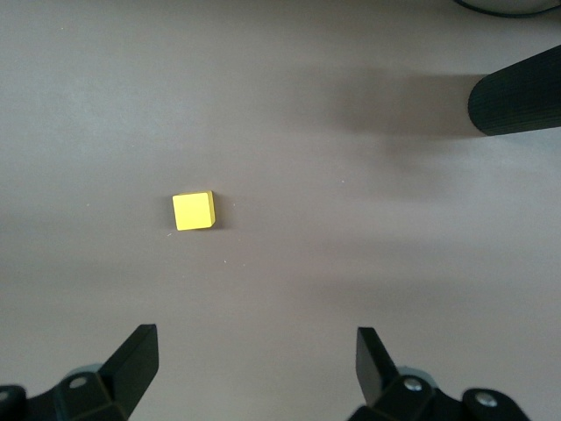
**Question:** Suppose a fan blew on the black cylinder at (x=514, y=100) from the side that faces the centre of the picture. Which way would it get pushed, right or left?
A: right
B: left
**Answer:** A

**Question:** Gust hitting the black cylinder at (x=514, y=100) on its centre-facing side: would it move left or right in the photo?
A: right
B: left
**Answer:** A

